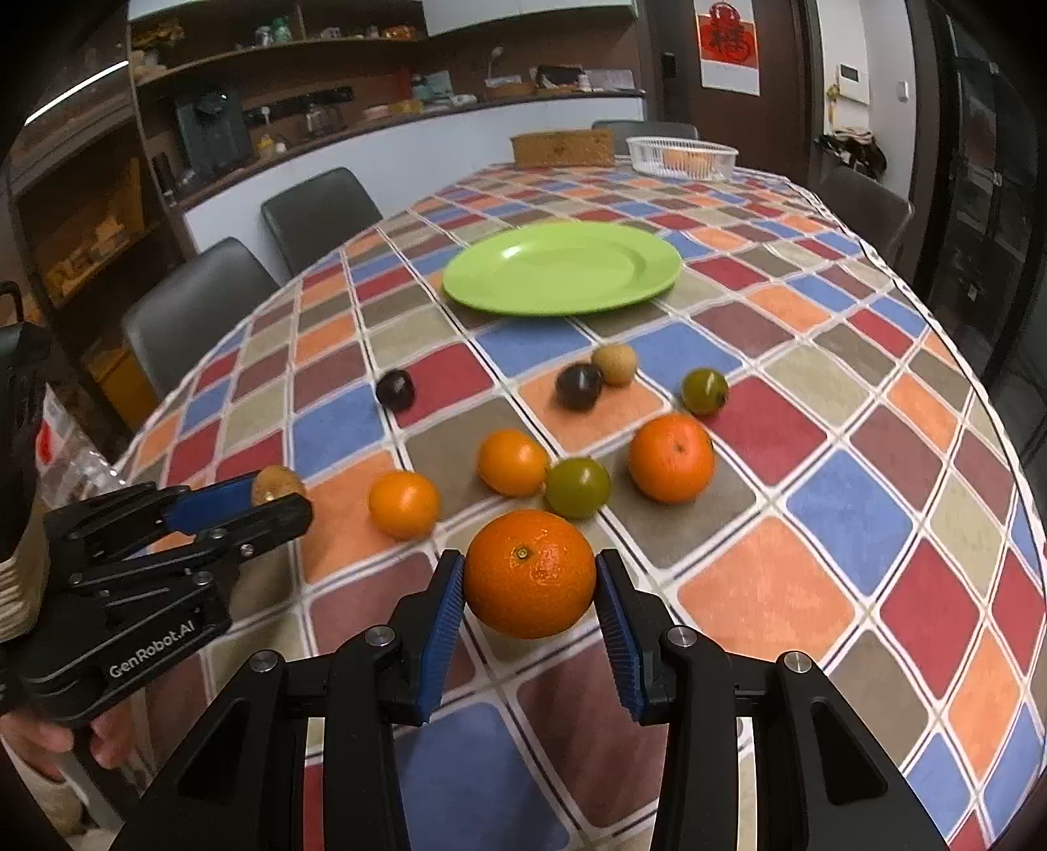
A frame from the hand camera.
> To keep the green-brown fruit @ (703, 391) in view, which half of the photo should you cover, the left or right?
Left
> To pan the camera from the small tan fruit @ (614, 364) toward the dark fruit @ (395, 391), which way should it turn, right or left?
Left
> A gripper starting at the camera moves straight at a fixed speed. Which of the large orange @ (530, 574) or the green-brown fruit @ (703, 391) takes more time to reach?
The green-brown fruit
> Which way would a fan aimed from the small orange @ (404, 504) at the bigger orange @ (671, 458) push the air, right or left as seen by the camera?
Right
